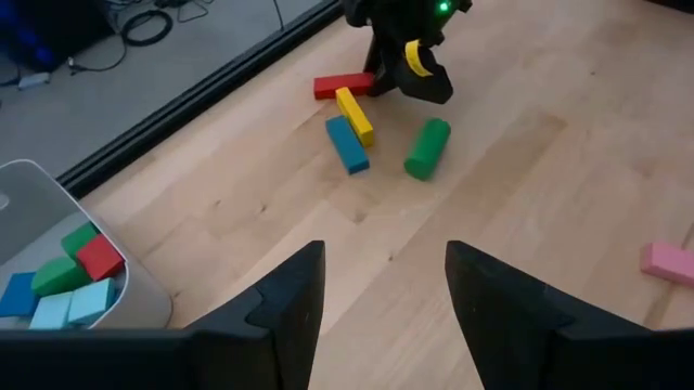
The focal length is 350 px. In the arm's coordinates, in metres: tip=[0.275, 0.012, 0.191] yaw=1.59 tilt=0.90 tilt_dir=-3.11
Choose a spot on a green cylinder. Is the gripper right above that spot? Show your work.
Green cylinder: pixel (427, 150)
Where the gripper would land: (366, 353)
Error right in the picture ~ 0.065 m
Error up in the picture ~ 0.184 m
Picture right, in the arm's axes = (cos(yaw), sin(yaw)) = (cos(1.59), sin(1.59)) = (-0.019, 1.000)
Picture up, in the arm's axes = (-sin(yaw), cos(yaw)) = (-1.000, -0.019)
Move = error right * picture right + error up * picture up = 0.065 * (-0.019, 1.000) + 0.184 * (-1.000, -0.019) = (-0.185, 0.062) m
Goal = tip + move = (0.275, 0.012) + (-0.185, 0.062) = (0.090, 0.074) m
Length of the move = sqrt((-0.185)**2 + 0.062**2) = 0.195 m
Lined up (within 0.02 m)? 0.195 >= 0.02, so no
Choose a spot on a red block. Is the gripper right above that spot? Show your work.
Red block: pixel (100, 258)
Where the gripper would land: (366, 353)
Error right in the picture ~ -0.240 m
Error up in the picture ~ 0.077 m
Picture right, in the arm's axes = (cos(yaw), sin(yaw)) = (cos(1.59), sin(1.59)) = (-0.019, 1.000)
Picture up, in the arm's axes = (-sin(yaw), cos(yaw)) = (-1.000, -0.019)
Move = error right * picture right + error up * picture up = -0.240 * (-0.019, 1.000) + 0.077 * (-1.000, -0.019) = (-0.072, -0.241) m
Goal = tip + move = (0.275, 0.012) + (-0.072, -0.241) = (0.203, -0.229) m
Length of the move = sqrt((-0.072)**2 + (-0.241)**2) = 0.252 m
Lined up (within 0.02 m)? 0.252 >= 0.02, so no
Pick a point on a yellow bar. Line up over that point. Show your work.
Yellow bar: pixel (350, 108)
Where the gripper would land: (366, 353)
Error right in the picture ~ -0.012 m
Error up in the picture ~ 0.250 m
Picture right, in the arm's axes = (cos(yaw), sin(yaw)) = (cos(1.59), sin(1.59)) = (-0.019, 1.000)
Picture up, in the arm's axes = (-sin(yaw), cos(yaw)) = (-1.000, -0.019)
Move = error right * picture right + error up * picture up = -0.012 * (-0.019, 1.000) + 0.250 * (-1.000, -0.019) = (-0.250, -0.017) m
Goal = tip + move = (0.275, 0.012) + (-0.250, -0.017) = (0.025, -0.005) m
Length of the move = sqrt((-0.250)**2 + (-0.017)**2) = 0.251 m
Lined up before moving (within 0.02 m)? 0.251 >= 0.02, so no
